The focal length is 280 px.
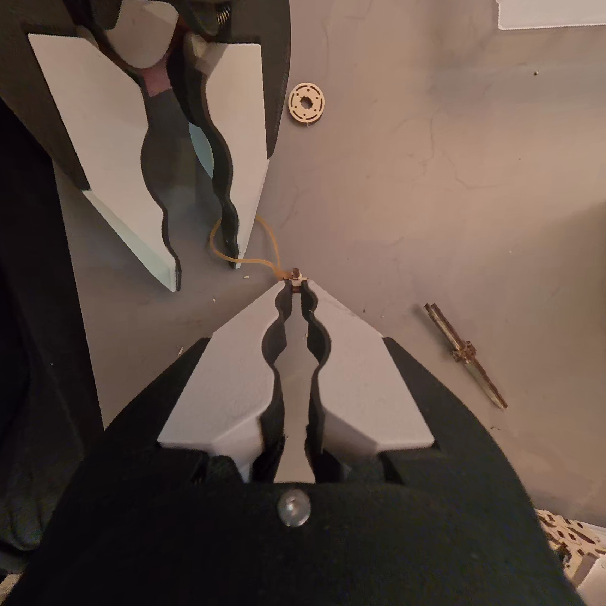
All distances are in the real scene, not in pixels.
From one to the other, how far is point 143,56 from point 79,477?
141 mm

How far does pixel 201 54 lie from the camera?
0.360 feet

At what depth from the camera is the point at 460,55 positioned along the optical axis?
0.556 feet

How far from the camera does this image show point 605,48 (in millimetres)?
171

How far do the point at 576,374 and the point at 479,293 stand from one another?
0.295 feet

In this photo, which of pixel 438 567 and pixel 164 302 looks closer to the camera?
pixel 438 567

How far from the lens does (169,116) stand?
0.168 m

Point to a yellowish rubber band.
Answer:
[252,262]

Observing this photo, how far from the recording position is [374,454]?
0.062m

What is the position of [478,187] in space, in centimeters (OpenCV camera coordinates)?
(10.7, -7.0, 17.9)

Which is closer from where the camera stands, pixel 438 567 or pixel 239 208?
pixel 438 567

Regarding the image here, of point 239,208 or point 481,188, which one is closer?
point 239,208

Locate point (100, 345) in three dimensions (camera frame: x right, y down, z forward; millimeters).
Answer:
(-133, 29, 181)

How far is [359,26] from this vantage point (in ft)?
0.544

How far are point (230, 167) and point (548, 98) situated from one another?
0.191m

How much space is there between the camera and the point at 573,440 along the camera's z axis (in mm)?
201

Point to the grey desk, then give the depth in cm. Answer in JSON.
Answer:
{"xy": [435, 192], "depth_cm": 17.8}

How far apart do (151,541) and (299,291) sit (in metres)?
0.095

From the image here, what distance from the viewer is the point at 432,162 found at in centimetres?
17.6
